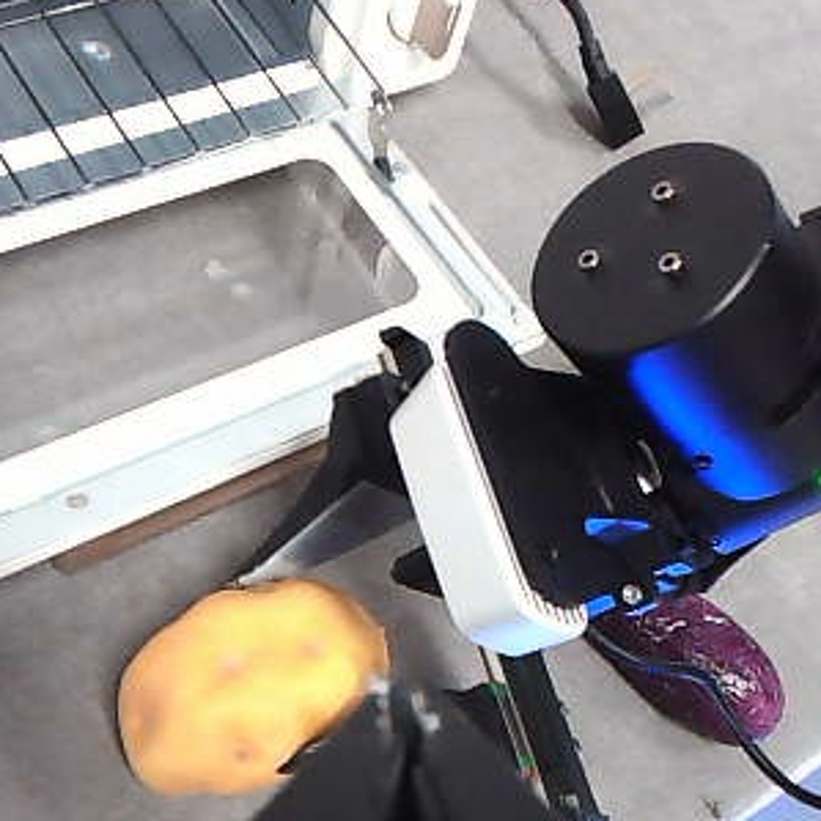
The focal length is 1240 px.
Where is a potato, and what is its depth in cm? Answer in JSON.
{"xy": [259, 668], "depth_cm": 40.8}
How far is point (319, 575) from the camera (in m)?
0.48
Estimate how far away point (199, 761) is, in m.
0.40
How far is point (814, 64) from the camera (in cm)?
71.8
